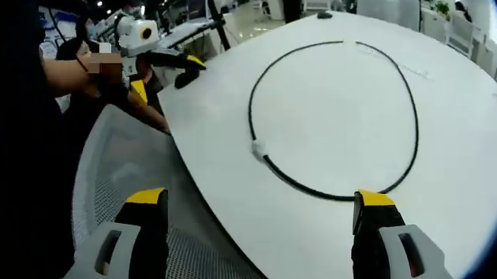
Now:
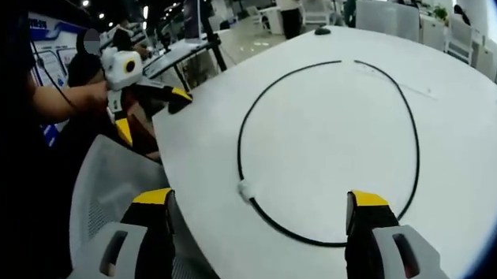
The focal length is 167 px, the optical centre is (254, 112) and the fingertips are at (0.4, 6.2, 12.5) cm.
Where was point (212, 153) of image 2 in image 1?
[223, 120]
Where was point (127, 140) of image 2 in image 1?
[142, 100]
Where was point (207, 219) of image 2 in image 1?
[220, 180]
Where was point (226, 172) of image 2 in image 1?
[238, 136]
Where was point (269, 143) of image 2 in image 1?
[278, 108]
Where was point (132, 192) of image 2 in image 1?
[137, 172]
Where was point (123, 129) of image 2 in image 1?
[138, 90]
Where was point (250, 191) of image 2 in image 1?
[264, 149]
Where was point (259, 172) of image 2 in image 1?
[270, 133]
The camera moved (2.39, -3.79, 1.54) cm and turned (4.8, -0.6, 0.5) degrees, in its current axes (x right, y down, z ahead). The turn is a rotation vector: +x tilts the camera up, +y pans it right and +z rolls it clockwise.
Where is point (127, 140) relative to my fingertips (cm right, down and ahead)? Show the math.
Same point in image 1: (142, 100)
Lens distortion: too large to triangulate
Depth by eye ≈ 22.0 cm
Right of the camera ≈ -21.5 cm
Down from the camera ≈ 4.8 cm
From the fingertips = (right, down, depth) - fingertips = (-21.5, 4.8, 22.0) - (0.4, 6.2, 12.5) = (-21.9, -1.4, 9.5) cm
Is that point where the fingertips would close? no
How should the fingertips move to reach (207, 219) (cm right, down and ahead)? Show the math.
Same point in image 1: (220, 180)
Lens distortion: too large to triangulate
Depth by eye ≈ 21.6 cm
Right of the camera ≈ -7.3 cm
Down from the camera ≈ 16.9 cm
From the fingertips = (right, down, depth) - fingertips = (-7.3, 16.9, 21.6) - (0.4, 6.2, 12.5) = (-7.7, 10.7, 9.1) cm
Is that point where the fingertips would close? no
